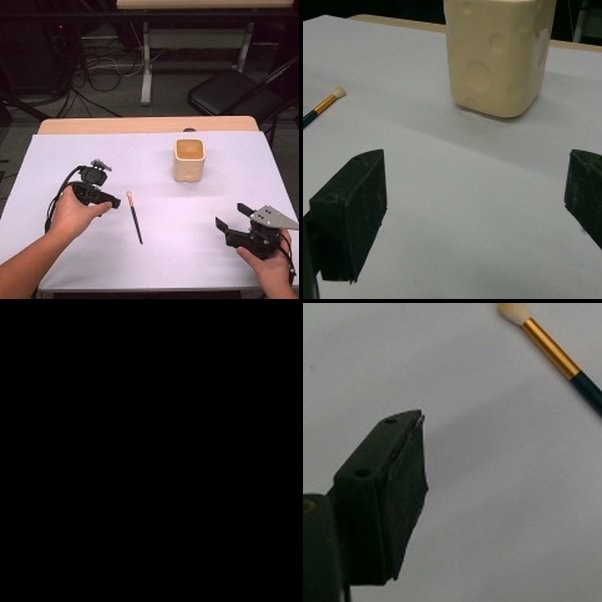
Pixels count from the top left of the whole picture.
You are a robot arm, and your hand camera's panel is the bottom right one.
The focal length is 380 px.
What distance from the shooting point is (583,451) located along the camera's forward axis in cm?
17.9

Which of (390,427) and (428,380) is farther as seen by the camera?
(428,380)

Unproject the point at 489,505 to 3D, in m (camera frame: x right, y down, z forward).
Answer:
(0.018, 0.025, 0.179)

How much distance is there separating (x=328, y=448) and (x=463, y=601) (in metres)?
0.095

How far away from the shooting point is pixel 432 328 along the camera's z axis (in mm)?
186

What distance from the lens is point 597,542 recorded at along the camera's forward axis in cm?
17.6

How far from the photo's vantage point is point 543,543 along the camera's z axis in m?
0.177

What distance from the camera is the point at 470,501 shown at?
18.0 centimetres

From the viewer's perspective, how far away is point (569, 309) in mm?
183

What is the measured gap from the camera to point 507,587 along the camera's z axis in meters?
0.177

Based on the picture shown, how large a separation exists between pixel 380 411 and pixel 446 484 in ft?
0.153

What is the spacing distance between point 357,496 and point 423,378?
0.383 ft

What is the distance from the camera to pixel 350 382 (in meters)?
0.186

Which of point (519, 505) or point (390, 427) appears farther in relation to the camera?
point (519, 505)

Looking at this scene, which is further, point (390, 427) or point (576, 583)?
point (576, 583)

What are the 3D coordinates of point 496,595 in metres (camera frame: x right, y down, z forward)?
(0.021, 0.067, 0.177)

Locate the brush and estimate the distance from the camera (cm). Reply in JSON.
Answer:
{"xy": [554, 352], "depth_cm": 17.7}

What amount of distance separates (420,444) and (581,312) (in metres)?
0.127
